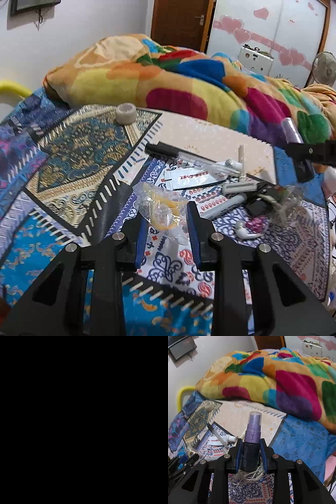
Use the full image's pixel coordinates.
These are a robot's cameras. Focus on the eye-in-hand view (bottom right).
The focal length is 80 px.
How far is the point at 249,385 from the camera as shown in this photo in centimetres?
26.5

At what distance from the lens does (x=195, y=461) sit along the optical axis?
137 mm

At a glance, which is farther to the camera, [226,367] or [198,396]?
[198,396]

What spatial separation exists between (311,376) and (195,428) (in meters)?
0.454

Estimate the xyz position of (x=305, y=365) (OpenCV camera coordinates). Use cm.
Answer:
(19.0, -19.6, 18.5)

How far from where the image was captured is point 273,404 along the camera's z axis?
0.243 m

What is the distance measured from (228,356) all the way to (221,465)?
25.55 inches

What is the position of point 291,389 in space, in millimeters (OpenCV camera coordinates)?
(113, -87, 195)

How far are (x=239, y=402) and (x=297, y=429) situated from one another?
22.9 cm

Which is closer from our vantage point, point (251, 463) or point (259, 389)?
point (251, 463)

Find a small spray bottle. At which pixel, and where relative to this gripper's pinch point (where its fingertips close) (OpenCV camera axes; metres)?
[252, 438], offset (0.003, -0.014, -0.019)

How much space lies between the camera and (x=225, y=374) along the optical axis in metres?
0.341

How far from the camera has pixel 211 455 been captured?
0.183m

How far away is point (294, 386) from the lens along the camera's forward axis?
188mm

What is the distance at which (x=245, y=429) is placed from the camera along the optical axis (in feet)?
0.637

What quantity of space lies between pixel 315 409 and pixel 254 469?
0.670 ft

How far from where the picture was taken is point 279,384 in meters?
0.223

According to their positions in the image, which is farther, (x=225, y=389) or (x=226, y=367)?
(x=226, y=367)
